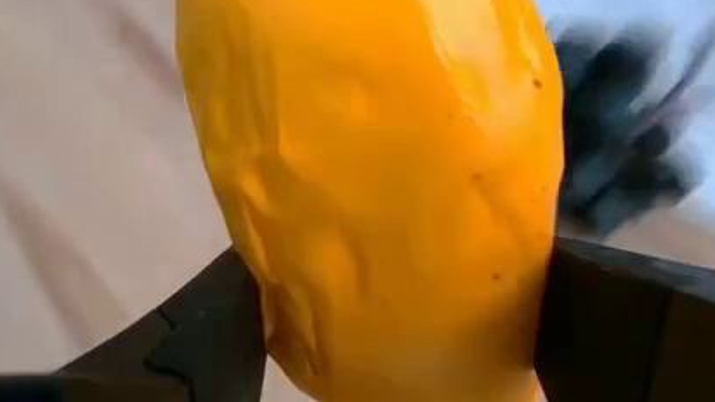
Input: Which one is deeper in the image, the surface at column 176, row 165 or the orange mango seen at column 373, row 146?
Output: surface at column 176, row 165
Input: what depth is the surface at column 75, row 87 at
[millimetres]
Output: 257
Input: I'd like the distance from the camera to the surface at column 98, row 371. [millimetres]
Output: 57
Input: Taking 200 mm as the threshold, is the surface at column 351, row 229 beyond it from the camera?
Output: No.
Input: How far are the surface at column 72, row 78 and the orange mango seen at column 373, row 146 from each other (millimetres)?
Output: 232
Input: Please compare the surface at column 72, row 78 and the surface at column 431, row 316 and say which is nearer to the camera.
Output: surface at column 431, row 316
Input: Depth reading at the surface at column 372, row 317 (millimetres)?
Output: 88
